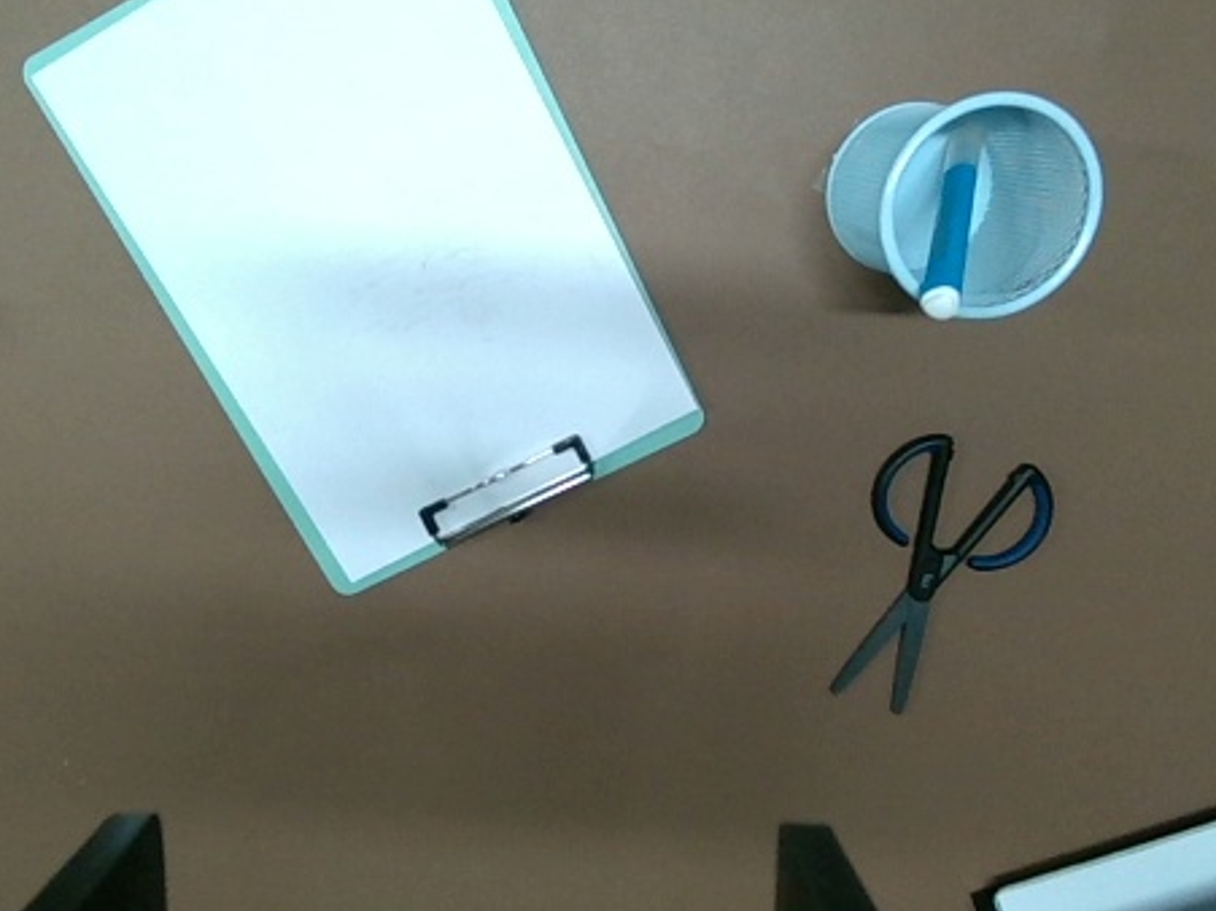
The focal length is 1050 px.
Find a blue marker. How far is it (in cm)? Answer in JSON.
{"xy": [947, 268], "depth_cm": 42.2}
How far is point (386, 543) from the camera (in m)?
0.565
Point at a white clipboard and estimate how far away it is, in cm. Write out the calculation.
Position in the image: (316, 133)
Opposite edges: (173, 324), (566, 128)
Apparent size = sqrt((566 - 173)^2 + (324 - 128)^2) = 439 px
Actual size ≈ 22.1 cm
Depth = focal length * actual size / apparent size = 1050 * 22.1 / 439 = 52.9 cm
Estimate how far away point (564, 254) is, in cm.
51.8
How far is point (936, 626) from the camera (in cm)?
58.0
